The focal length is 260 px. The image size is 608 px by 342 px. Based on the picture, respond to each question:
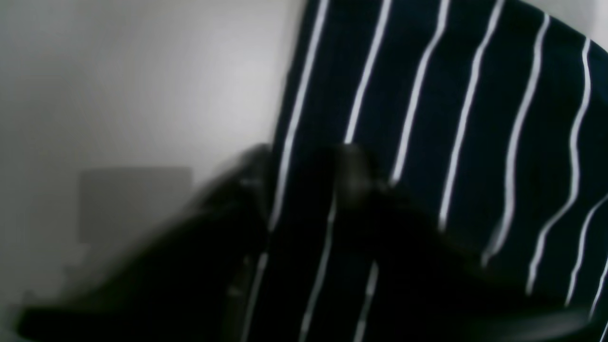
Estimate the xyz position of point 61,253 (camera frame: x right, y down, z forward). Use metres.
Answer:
(-0.105, 0.034, 0.108)

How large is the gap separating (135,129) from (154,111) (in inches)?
0.44

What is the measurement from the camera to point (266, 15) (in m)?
0.110

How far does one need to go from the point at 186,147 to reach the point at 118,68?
4.4 centimetres

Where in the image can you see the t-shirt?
(451, 94)

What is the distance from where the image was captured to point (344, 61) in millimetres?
110

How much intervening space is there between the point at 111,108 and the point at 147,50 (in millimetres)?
29

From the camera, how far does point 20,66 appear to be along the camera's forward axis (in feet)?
0.347

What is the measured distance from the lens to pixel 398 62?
0.380 ft

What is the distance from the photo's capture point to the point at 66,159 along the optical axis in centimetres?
10.7

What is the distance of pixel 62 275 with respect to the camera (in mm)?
108

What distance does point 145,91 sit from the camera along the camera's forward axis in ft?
0.355

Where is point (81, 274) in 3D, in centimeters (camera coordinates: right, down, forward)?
(-9.7, 4.3, 10.9)

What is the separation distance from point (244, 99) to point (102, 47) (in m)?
0.063

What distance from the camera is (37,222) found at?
0.107 meters
